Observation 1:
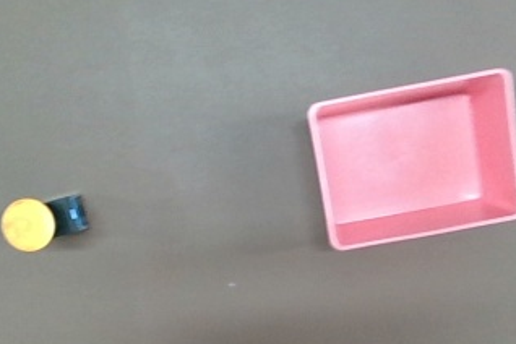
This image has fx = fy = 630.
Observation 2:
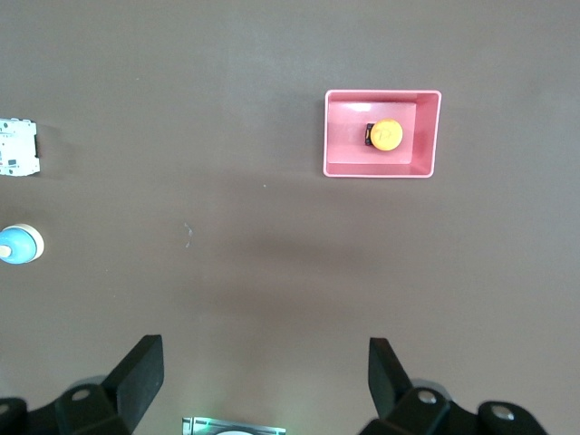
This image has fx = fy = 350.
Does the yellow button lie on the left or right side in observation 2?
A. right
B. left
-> A
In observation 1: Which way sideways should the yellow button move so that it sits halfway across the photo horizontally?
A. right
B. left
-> A
